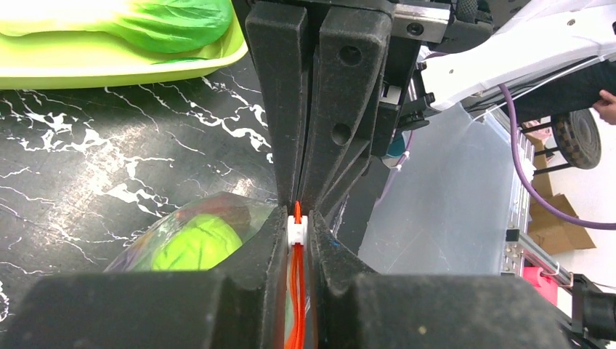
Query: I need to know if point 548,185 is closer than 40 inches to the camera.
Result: no
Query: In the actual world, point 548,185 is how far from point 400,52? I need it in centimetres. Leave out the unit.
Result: 249.2
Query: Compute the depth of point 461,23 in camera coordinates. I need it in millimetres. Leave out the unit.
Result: 192
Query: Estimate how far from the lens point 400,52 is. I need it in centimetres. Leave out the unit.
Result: 13.8
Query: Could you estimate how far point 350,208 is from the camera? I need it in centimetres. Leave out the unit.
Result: 51.0
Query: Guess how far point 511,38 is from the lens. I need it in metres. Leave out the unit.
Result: 0.357
